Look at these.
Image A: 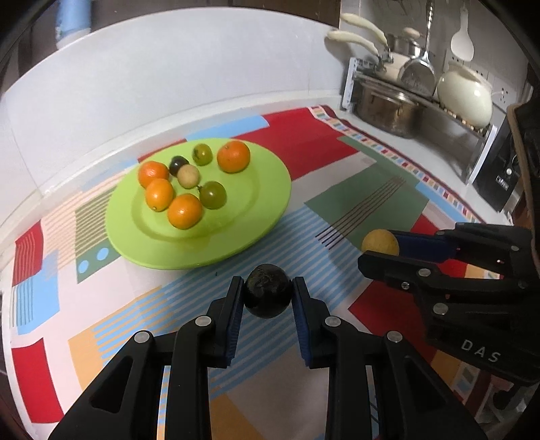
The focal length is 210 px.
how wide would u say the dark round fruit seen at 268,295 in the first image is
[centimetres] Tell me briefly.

It's about 2.8 centimeters across.

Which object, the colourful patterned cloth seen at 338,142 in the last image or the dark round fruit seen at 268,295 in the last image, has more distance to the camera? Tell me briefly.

The colourful patterned cloth, by depth.

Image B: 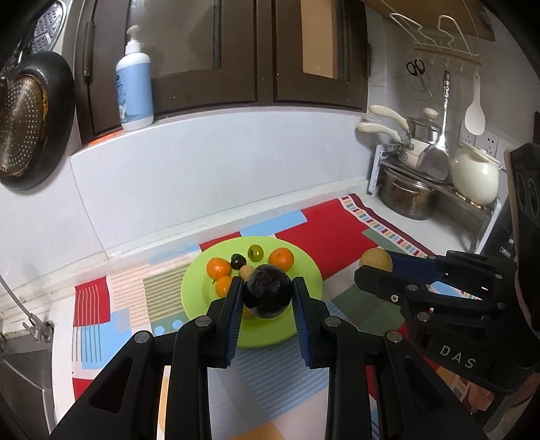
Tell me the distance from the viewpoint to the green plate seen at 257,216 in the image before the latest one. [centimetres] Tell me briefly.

Somewhere near 19.3 centimeters.

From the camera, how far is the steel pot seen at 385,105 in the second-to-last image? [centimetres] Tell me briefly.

37.0 centimeters or so.

